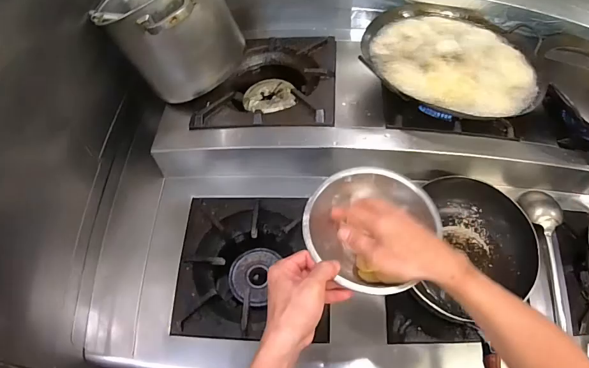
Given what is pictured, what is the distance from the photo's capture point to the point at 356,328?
0.68 m

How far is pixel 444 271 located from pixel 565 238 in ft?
1.97

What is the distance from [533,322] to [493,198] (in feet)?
1.48

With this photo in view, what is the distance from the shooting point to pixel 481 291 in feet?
1.20

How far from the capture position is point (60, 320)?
0.62m

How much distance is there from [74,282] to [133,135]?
0.39m

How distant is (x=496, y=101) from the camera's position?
2.188ft

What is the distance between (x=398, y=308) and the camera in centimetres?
66.1

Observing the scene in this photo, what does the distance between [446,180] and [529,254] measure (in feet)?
0.74

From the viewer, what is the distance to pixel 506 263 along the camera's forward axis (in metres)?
0.68

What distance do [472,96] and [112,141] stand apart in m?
0.76

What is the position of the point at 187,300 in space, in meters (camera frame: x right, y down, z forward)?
(-0.207, 0.215, 0.708)

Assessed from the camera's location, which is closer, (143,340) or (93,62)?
(143,340)

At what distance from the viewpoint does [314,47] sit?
0.89 m

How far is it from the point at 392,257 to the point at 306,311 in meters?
0.12

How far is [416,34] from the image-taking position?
0.81m

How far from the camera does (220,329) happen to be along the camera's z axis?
0.66m

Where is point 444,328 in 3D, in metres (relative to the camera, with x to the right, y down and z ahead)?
(0.269, 0.255, 0.633)

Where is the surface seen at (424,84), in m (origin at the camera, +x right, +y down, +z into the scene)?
(0.240, -0.197, 0.708)

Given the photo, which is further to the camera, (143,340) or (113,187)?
(113,187)
